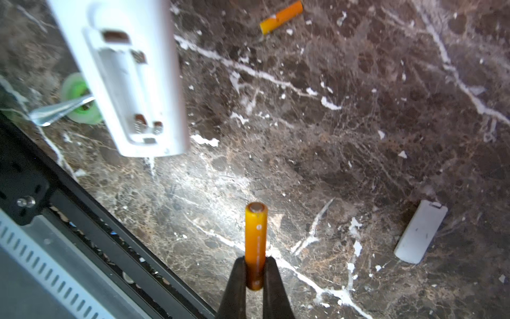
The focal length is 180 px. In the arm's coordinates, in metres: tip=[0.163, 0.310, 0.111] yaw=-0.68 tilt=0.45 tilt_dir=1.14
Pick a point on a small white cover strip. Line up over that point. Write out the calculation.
Small white cover strip: pixel (420, 232)
Where the gripper would land: (250, 267)
Offset right in the image: about 0.156 m
Offset up in the image: about -0.013 m (measured in the arm's xy plane; from this camera angle, the point appears above the landing spot)
Image right, in the arm's axes = (cos(yaw), sin(yaw)) = (cos(-0.68), sin(-0.68)) = (0.778, -0.629)
Image up, in the arm's axes = (-sin(yaw), cos(yaw)) = (0.629, 0.778)
Move = offset right * image right + offset up * image up = 0.156 * (0.778, -0.629) + (-0.013) * (0.629, 0.778) = (0.113, -0.108) m
Goal = tip + move = (0.163, 0.310) + (0.113, -0.108) = (0.276, 0.202) m
Distance to move = sqrt(0.113^2 + (-0.108)^2) = 0.156 m
Already lined up (within 0.02 m)? 0.156 >= 0.02, so no
